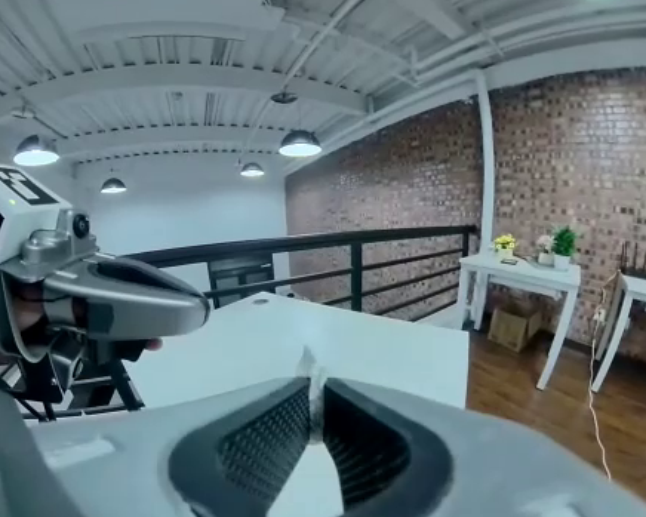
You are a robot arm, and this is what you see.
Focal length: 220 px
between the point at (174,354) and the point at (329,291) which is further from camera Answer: point at (329,291)
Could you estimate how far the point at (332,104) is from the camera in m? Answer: 2.76
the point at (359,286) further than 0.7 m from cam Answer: Yes
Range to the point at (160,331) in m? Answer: 0.12
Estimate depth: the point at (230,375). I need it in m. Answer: 0.42
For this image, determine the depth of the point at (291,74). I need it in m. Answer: 1.91
